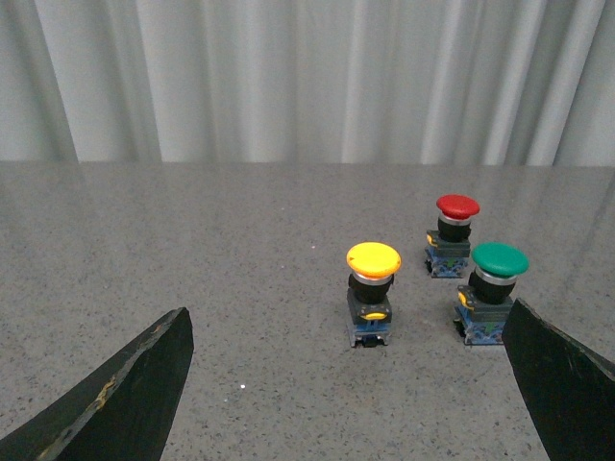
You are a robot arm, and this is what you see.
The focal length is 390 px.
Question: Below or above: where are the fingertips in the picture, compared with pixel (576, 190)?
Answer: Below.

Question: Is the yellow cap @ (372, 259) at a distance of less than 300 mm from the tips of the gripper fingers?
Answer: Yes.

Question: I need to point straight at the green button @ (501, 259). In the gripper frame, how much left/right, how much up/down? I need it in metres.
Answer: Right by 0.130 m, then down by 0.082 m.

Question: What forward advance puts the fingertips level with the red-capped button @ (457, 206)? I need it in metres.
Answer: 0.237 m.

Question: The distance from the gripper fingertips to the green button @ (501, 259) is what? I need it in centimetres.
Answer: 21.5 cm.

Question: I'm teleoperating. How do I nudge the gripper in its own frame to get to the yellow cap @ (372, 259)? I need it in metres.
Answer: Right by 0.037 m, then down by 0.081 m, then forward by 0.149 m.

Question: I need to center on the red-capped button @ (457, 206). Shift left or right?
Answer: Right.

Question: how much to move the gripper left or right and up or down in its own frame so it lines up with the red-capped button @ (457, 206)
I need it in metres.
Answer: Right by 0.129 m, then down by 0.082 m.

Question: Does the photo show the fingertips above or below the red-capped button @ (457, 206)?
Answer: Below.

